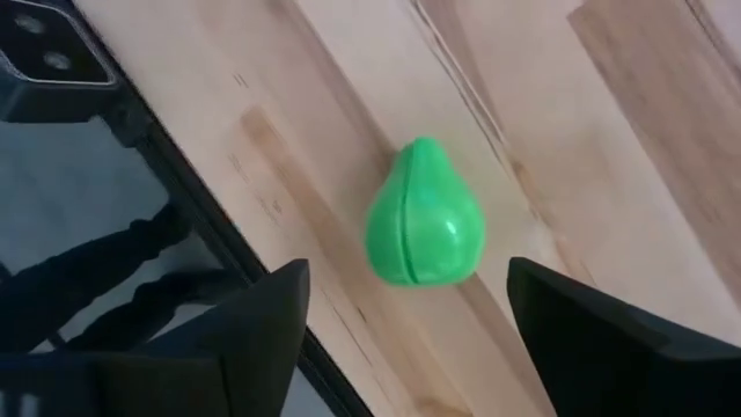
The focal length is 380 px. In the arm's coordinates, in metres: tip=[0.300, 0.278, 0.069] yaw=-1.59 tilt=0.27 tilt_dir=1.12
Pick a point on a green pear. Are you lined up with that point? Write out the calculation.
Green pear: at (425, 217)
Where the gripper would land: (423, 247)
Offset right in the picture ≈ 0.001 m
Offset up in the picture ≈ 0.010 m
Picture right, in the arm's axes = (cos(yaw), sin(yaw)) = (cos(-1.59), sin(-1.59)) = (-0.019, -1.000)
Picture up, in the arm's axes = (-sin(yaw), cos(yaw)) = (1.000, -0.019)
Move = offset right · picture right + offset up · picture up = 0.001 · (-0.019, -1.000) + 0.010 · (1.000, -0.019) = (0.010, -0.001) m
Target = tip + move = (0.300, 0.278) + (0.010, -0.001) = (0.310, 0.277) m
Distance to move = √(0.010² + (-0.001)²) = 0.010 m
Lined up (within 0.02 m)? 0.010 < 0.02, so yes
